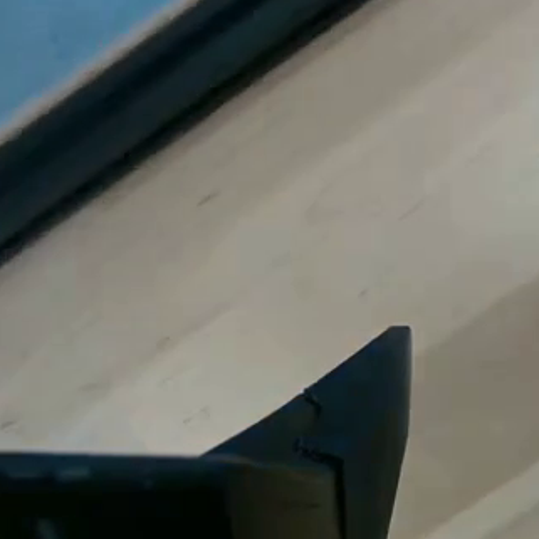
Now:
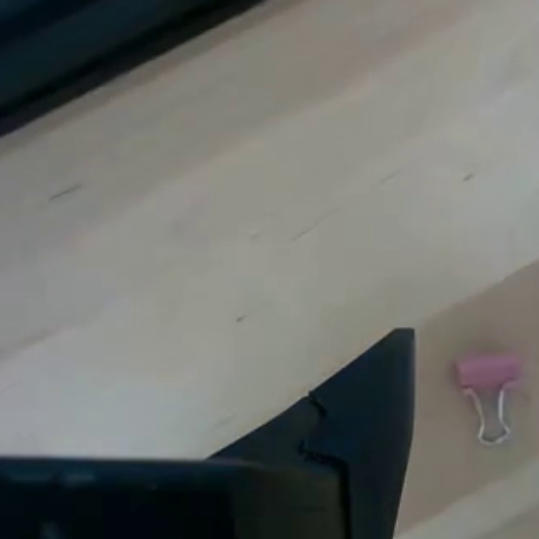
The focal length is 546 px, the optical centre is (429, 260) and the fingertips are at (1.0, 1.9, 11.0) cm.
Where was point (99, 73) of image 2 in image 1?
[235, 86]
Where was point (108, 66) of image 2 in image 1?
[243, 78]
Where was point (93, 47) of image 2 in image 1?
[231, 65]
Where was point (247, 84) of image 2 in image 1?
[356, 83]
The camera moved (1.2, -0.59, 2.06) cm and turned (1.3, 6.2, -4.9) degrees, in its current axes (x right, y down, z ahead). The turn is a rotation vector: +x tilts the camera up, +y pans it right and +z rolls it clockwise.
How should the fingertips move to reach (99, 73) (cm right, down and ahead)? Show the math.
In image 1: (235, 86)
Lens distortion: small
Corrected for the turn = (235, 86) rotated by (-1.3, -6.2, 4.9) degrees = (183, 73)
Disparity in x = 183 - 99 = 84 px
Pixels from centre = 183 - 429 = -246 px
Depth = (focal length * move right - pixels from centre * move ahead) / disparity = (546 * 1.2 - (-246) * 2.06) / 84 = (655.2 - (-506.76)) / 84 = 1161.96 / 84 = 13.8 cm
Right of the camera ≈ -8.5 cm
Down from the camera ≈ -4.8 cm
From the fingertips = (right, down, depth) - fingertips = (-8.5, -4.8, 13.8) - (1.0, 1.9, 11.0) = (-9.5, -6.7, 2.8) cm
Between the fingers? no
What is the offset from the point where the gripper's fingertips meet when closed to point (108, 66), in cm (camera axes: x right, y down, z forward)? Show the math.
In image 1: (243, 78)
Lens distortion: small
Corrected for the turn = (243, 78) rotated by (-1.3, -6.2, 4.9) degrees = (193, 66)
Disparity in x = 193 - 108 = 85 px
Pixels from centre = 193 - 429 = -236 px
Depth = (focal length * move right - pixels from centre * move ahead) / disparity = (546 * 1.2 - (-236) * 2.06) / 85 = (655.2 - (-486.16)) / 85 = 1141.36 / 85 = 13.4 cm
Right of the camera = (x - centre x) * depth / focal length = (108 - 429) * 13.4 / 546 = -7.9 cm
Down from the camera = (y - centre y) * depth / focal length = (66 - 260) * 13.4 / 546 = -4.8 cm
From the fingertips = (right, down, depth) - fingertips = (-7.9, -4.8, 13.4) - (1.0, 1.9, 11.0) = (-8.9, -6.7, 2.4) cm
Between the fingers? no
